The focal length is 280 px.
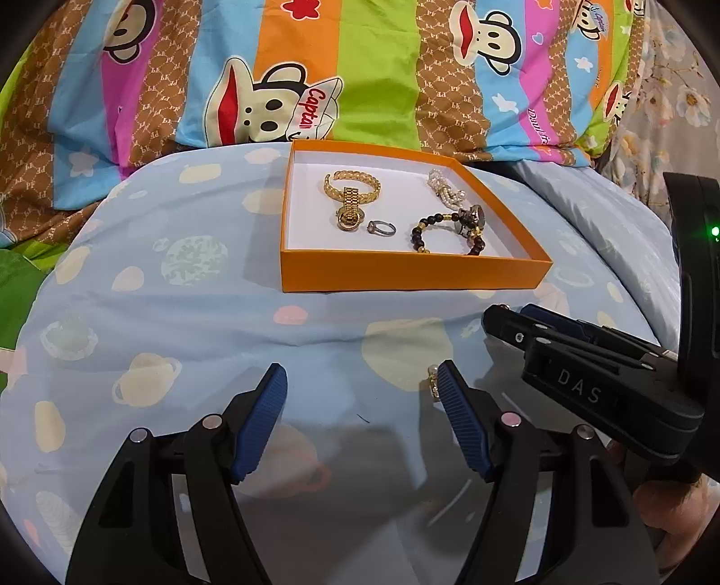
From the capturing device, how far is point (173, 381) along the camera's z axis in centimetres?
11.2

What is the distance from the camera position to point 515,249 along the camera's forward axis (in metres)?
0.23

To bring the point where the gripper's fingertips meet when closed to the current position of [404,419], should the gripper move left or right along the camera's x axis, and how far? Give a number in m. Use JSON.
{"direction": "right", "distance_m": 0.022}

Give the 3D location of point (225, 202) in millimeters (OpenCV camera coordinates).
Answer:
(-121, -81, 219)

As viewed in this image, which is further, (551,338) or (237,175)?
(237,175)

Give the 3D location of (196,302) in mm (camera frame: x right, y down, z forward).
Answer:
(-98, 6, 147)

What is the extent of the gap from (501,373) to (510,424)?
87 mm

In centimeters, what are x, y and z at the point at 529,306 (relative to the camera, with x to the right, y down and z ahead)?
(12.3, 1.0, 17.5)

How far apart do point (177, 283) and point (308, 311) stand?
9.1 cm

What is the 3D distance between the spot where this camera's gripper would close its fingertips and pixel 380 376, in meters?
0.01

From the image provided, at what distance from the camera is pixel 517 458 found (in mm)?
55

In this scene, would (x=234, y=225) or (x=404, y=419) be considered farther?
(x=234, y=225)

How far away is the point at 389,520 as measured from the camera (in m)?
0.09

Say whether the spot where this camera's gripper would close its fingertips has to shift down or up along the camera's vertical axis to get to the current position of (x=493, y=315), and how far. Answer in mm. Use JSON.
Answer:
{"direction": "up", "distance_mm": 20}

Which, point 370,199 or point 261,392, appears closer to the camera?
point 261,392

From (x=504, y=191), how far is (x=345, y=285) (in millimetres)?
336

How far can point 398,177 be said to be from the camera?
0.998ft

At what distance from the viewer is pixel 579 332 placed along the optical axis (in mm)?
131

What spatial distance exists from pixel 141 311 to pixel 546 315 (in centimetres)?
26.6

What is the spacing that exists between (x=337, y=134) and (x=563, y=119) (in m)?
0.63

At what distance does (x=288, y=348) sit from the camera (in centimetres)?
13.9

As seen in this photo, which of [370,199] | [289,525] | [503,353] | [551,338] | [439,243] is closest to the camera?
[289,525]

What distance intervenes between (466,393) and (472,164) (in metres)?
0.47

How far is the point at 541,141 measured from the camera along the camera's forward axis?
0.45 meters

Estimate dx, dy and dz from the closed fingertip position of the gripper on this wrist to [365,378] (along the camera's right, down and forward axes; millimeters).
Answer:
(3, 9, 4)

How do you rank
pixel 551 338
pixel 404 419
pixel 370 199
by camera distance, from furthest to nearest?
1. pixel 370 199
2. pixel 404 419
3. pixel 551 338

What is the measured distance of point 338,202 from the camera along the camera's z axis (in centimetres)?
24.3
